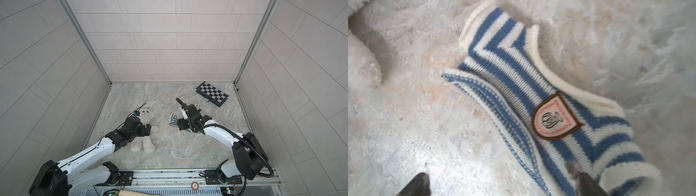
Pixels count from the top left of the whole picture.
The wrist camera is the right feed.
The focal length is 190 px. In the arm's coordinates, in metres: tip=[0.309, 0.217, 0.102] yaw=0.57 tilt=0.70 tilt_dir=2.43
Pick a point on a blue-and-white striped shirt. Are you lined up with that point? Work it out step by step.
Blue-and-white striped shirt: at (519, 79)
Going straight down, the gripper lands at: (518, 153)
Gap right in the image ≈ 0.003 m
Gap up in the image ≈ 0.060 m
Image right, in the arm's axes = (cos(yaw), sin(yaw)) = (cos(0.57), sin(0.57)) = (0.842, 0.540)
Image up, in the arm's axes = (-sin(yaw), cos(yaw)) = (-0.540, 0.842)
Move = gap right × image right + gap up × image up = 0.003 × (0.842, 0.540) + 0.060 × (-0.540, 0.842) = (-0.030, 0.052) m
Goal = tip + move = (0.309, 0.217) + (-0.030, 0.052) = (0.279, 0.269) m
Length of the move = √((-0.030)² + 0.052²) = 0.060 m
Lined up (within 0.02 m)? 0.060 ≥ 0.02, so no
